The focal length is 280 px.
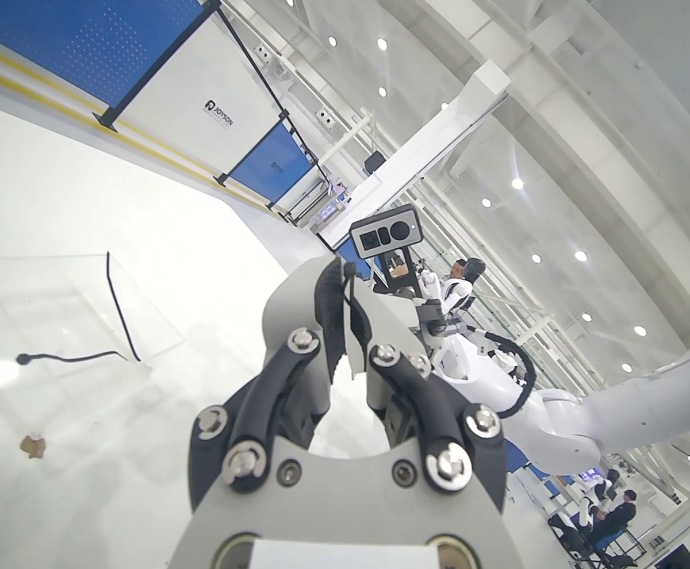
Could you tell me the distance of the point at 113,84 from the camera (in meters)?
1.688

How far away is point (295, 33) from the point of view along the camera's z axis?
4939mm

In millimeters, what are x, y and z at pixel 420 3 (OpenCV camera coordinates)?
(1010, -3838, 3435)

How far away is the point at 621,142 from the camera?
9.721ft

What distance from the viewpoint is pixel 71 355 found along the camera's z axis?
0.178 metres

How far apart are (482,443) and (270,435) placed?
52mm

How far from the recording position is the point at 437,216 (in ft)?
19.174

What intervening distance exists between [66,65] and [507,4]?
4.408 m

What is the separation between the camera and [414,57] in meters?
4.144

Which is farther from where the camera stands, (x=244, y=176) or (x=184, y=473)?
(x=244, y=176)

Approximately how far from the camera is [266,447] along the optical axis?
63 mm

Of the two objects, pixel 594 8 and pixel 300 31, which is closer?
pixel 594 8

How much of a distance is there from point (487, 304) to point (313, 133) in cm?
498.7

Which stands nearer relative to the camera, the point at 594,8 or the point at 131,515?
the point at 131,515

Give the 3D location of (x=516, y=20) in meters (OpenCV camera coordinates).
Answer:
(2.071, -3.209, 2.987)

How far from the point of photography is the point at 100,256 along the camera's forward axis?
0.845 feet

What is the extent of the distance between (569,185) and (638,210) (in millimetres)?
1054

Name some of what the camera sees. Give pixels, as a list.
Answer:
- thin black zip tie (351,299)
